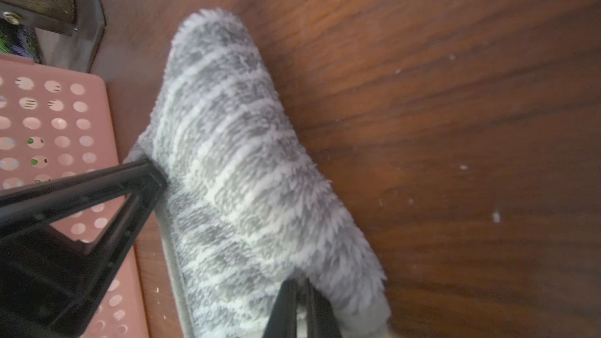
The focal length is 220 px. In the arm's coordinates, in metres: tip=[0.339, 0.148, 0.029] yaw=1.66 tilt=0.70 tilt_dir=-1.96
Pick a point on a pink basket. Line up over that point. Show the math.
Pink basket: pixel (42, 130)
Going straight down, the gripper lands at: (309, 274)
Gap right in the image ~ -0.226 m
Gap up in the image ~ 0.061 m
Image right, in the arm's axes = (cos(yaw), sin(yaw)) = (cos(1.66), sin(1.66)) = (-0.089, 0.996)
Image up, in the arm's axes = (-sin(yaw), cos(yaw)) = (-0.996, -0.089)
Move = gap right * image right + gap up * image up = -0.226 * (-0.089, 0.996) + 0.061 * (-0.996, -0.089) = (-0.041, -0.231) m
Target = tip + move = (0.339, 0.148) + (-0.041, -0.231) = (0.298, -0.083) m
Distance to move = sqrt((-0.041)**2 + (-0.231)**2) = 0.235 m
Already lined up (within 0.02 m)? 0.235 >= 0.02, so no
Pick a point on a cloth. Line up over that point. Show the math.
Cloth: pixel (257, 223)
Going straight down, the gripper lands at: (309, 274)
Gap right in the image ~ -0.007 m
Gap up in the image ~ 0.032 m
Image right, in the arm's axes = (cos(yaw), sin(yaw)) = (cos(1.66), sin(1.66)) = (-0.089, 0.996)
Image up, in the arm's axes = (-sin(yaw), cos(yaw)) = (-0.996, -0.089)
Move = gap right * image right + gap up * image up = -0.007 * (-0.089, 0.996) + 0.032 * (-0.996, -0.089) = (-0.031, -0.010) m
Target = tip + move = (0.339, 0.148) + (-0.031, -0.010) = (0.308, 0.138) m
Distance to move = sqrt((-0.031)**2 + (-0.010)**2) = 0.033 m
Already lined up (within 0.02 m)? 0.033 >= 0.02, so no
